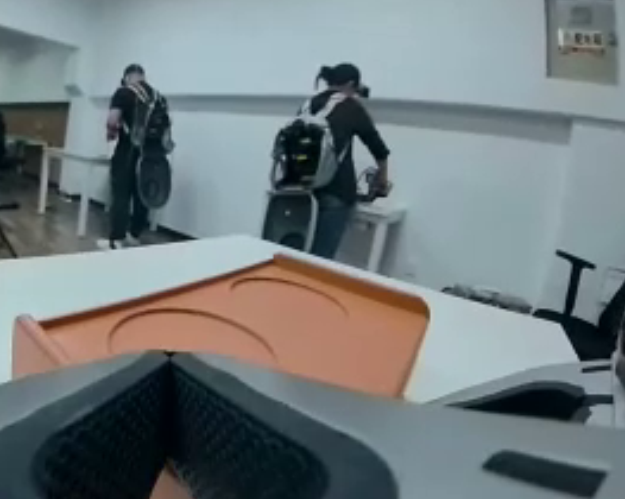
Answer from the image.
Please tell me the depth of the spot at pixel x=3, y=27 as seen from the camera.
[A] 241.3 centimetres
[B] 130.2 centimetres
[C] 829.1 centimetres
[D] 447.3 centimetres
A
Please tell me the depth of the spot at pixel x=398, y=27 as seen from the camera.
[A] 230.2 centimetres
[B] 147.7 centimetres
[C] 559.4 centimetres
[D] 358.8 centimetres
A
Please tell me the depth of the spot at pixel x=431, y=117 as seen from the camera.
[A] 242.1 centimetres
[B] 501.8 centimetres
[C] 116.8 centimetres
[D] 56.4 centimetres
A
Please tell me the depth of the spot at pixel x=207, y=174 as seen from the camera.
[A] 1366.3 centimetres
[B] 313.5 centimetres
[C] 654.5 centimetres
B
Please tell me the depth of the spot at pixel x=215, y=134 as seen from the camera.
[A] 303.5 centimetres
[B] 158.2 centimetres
A
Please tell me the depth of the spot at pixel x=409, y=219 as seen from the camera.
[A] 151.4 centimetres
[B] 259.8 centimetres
B
